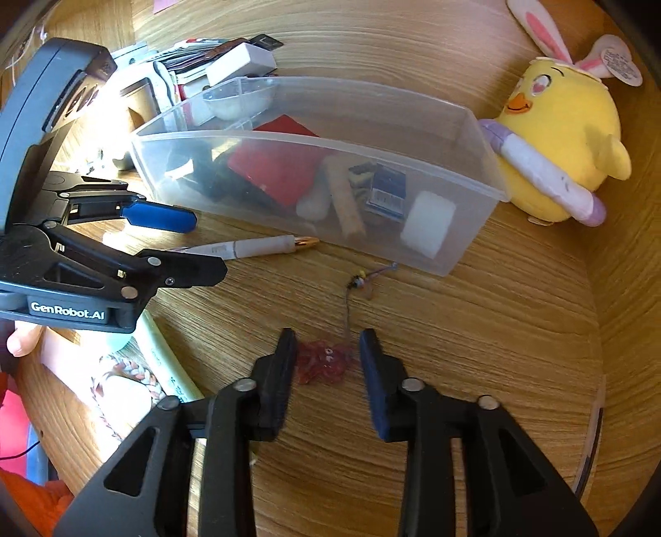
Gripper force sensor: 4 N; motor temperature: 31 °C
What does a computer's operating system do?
It manages the computer's hardware and lets other programs run on it.
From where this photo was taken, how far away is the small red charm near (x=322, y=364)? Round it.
12cm
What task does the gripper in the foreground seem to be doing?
It seems to be picking up or putting down a small red trinket among the items on a wooden surface.
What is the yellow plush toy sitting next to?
A clear plastic container
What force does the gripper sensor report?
4 N
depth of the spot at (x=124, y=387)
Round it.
10cm
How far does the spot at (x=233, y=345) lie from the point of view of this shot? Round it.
13cm
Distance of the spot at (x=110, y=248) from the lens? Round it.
8cm
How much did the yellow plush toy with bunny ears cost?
The photo can't tell us what the plush toy cost.
